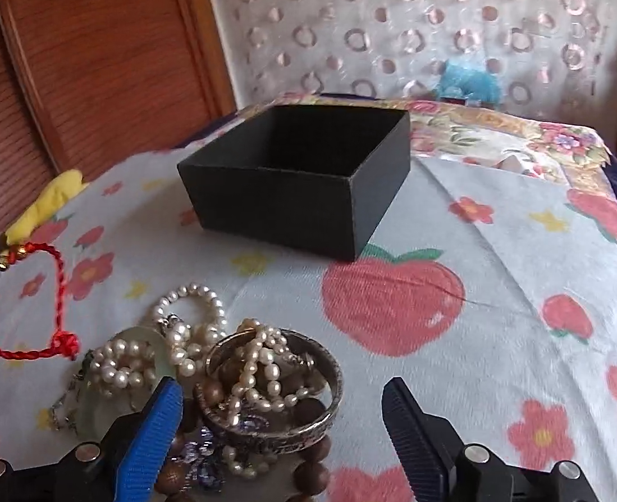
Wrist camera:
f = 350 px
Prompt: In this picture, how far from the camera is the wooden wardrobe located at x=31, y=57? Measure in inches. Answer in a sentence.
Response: From the lens, the wooden wardrobe located at x=31, y=57 is about 22.3 inches away.

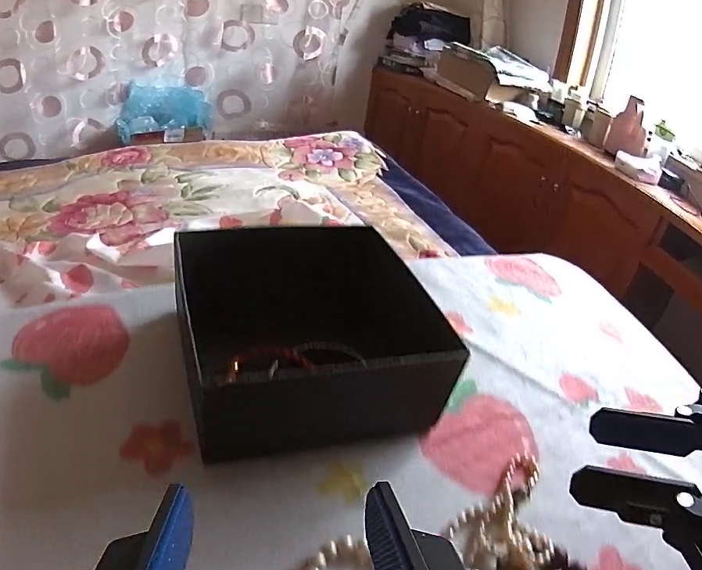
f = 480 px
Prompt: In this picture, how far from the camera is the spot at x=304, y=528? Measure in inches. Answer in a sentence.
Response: From the lens, the spot at x=304, y=528 is about 7.4 inches away.

